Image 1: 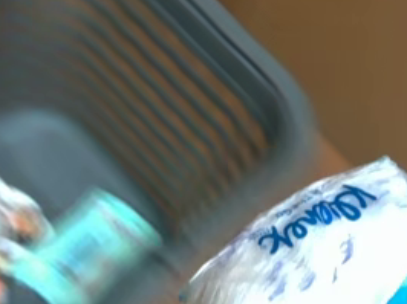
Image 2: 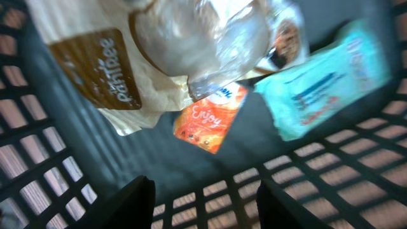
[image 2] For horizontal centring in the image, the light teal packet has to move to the left.
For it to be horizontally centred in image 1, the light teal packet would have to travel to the right.
